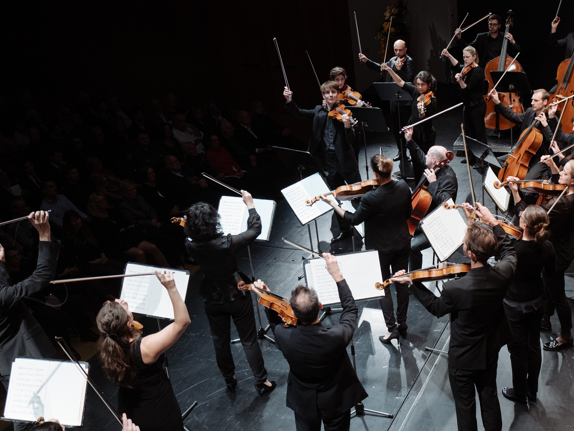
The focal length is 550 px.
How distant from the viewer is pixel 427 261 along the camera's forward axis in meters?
5.49

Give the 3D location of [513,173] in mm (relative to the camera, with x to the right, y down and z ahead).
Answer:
(2291, -423, 5529)

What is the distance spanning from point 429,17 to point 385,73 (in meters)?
1.63

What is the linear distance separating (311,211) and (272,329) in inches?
74.5

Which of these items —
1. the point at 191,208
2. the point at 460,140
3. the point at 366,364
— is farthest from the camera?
the point at 460,140

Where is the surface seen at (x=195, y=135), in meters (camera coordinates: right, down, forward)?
(-1.24, -1.08, 7.59)

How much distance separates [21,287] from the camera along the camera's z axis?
3.44 metres

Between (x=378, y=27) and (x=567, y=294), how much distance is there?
6.92 meters

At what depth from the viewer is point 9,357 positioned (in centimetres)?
359

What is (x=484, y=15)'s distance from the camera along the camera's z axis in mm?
9523

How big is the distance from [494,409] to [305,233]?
356cm

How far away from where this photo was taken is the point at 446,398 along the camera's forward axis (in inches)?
155

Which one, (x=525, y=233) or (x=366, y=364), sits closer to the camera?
(x=525, y=233)

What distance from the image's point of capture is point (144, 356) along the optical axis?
2.75 meters

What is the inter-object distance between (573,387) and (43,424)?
3409 mm

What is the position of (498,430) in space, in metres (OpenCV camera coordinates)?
(1.24, 1.26, 3.21)

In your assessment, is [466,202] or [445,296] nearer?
[445,296]

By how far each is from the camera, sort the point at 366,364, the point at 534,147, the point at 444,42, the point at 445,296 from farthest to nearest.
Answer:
1. the point at 444,42
2. the point at 534,147
3. the point at 366,364
4. the point at 445,296

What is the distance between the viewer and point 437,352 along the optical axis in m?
4.39

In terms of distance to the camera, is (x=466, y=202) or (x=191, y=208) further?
(x=466, y=202)

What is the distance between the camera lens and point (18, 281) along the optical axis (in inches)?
190

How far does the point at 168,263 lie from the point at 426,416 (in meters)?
3.20

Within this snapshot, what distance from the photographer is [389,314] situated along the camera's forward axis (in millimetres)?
4483
